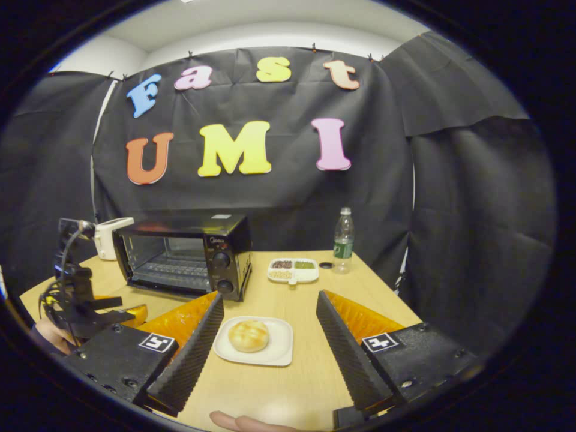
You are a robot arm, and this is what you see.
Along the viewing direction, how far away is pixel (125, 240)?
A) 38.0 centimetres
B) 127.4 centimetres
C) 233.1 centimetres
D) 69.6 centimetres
A) 38.0 centimetres
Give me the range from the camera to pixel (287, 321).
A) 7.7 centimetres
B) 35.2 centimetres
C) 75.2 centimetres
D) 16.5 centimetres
B) 35.2 centimetres
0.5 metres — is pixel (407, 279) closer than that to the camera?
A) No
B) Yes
A) No
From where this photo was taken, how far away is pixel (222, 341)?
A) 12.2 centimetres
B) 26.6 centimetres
B) 26.6 centimetres
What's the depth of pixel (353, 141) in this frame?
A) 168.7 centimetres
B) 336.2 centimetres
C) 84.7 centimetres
C) 84.7 centimetres
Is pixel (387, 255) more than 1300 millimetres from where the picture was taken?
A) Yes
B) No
B) No
